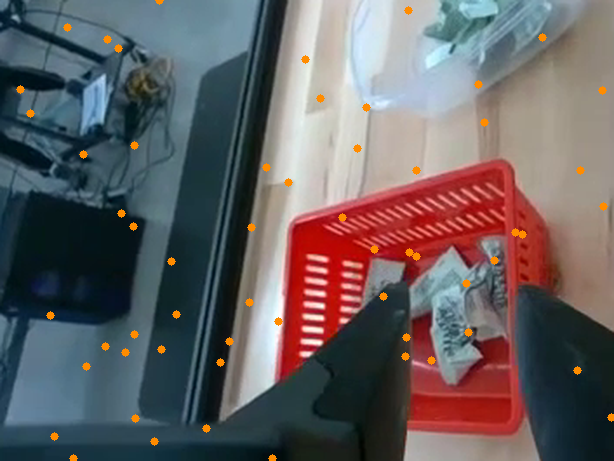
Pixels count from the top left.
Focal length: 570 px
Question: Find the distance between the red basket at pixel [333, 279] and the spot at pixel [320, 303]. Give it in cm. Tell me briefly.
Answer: Just about 1.7 cm.

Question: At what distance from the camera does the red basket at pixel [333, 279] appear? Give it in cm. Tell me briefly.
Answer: Maybe 34.2 cm.

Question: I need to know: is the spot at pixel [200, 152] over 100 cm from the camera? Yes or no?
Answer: yes

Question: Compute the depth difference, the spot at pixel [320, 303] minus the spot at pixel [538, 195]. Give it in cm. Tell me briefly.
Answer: Looks like 6.1 cm.

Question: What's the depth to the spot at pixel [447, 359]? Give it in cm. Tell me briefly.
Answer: 27.3 cm.

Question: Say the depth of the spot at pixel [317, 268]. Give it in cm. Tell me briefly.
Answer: The camera is 33.9 cm from the spot at pixel [317, 268].

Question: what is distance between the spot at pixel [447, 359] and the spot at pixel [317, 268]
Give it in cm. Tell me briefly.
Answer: Around 9.9 cm.

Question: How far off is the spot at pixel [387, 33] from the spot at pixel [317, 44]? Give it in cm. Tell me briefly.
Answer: About 8.3 cm apart.

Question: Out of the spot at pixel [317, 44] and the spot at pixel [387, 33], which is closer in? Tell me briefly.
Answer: The spot at pixel [387, 33] is nearer.

